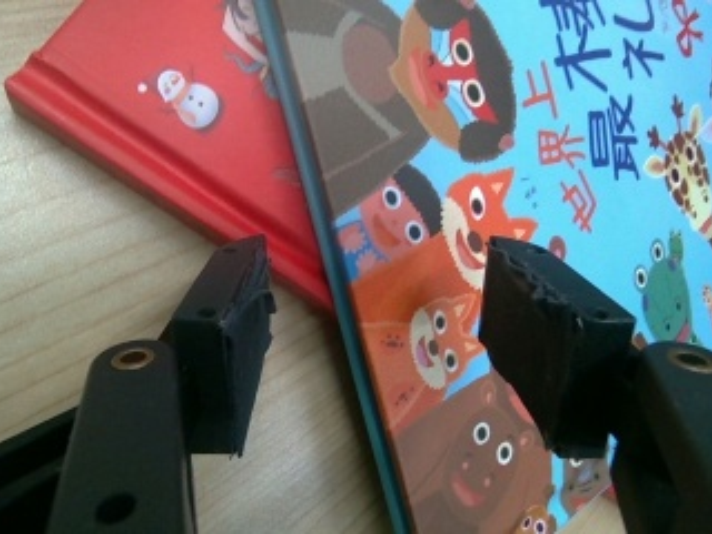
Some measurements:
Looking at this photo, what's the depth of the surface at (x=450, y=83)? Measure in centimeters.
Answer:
12.5 centimeters
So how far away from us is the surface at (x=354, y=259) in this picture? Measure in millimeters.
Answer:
108 millimeters
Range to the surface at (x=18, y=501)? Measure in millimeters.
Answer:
58 millimeters
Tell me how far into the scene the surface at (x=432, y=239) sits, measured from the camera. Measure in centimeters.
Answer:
11.8 centimeters
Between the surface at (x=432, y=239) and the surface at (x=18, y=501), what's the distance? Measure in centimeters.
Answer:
9.3 centimeters
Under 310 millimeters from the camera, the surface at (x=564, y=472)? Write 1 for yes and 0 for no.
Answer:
1
